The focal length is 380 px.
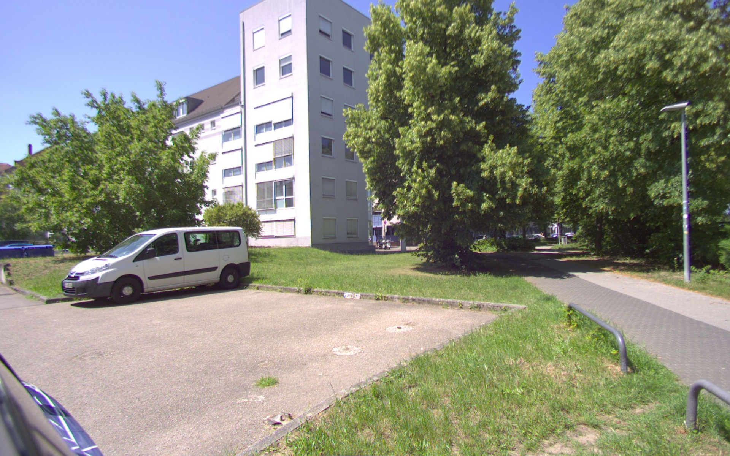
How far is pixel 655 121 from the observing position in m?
12.3

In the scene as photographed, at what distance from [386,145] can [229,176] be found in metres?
23.8

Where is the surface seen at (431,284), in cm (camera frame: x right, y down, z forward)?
(191, 150, 1009)

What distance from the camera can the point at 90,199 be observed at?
1640 centimetres

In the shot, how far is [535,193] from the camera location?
13.0 m

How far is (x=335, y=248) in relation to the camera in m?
29.6

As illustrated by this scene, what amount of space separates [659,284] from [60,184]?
76.2ft

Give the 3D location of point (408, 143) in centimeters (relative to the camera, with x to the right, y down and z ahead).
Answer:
(169, -275, 1296)

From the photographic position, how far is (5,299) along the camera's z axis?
10884mm

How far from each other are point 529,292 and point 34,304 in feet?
39.4

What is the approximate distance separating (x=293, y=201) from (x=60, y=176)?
14.1 meters

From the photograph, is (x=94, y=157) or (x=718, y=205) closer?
(x=718, y=205)

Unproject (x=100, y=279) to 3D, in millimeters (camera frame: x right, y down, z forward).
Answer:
(-6143, 1214, 8986)

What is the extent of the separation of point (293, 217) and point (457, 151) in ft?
59.0

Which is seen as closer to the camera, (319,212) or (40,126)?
(40,126)

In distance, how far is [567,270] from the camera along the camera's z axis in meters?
13.6

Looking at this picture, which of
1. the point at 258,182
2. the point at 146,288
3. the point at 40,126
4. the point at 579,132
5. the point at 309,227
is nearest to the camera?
the point at 146,288

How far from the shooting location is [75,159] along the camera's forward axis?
1821cm

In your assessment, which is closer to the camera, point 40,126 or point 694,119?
point 694,119

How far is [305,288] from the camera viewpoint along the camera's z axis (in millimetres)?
10169

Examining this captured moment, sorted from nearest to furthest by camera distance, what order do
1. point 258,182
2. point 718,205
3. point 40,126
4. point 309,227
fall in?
point 718,205, point 40,126, point 309,227, point 258,182

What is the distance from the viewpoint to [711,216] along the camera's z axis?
11051 mm

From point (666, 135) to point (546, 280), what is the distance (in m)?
5.96
